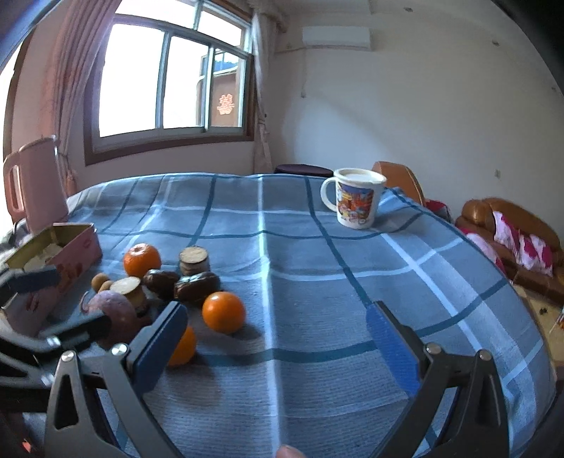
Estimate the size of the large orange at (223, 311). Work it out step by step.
True size ≈ 3.4 cm
Endpoints: (202, 307), (245, 317)
Size in the image = √((245 − 202)² + (317 − 307)²) = 44 px
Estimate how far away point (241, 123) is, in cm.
214.4
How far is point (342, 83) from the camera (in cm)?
186.5
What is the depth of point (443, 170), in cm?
174.7
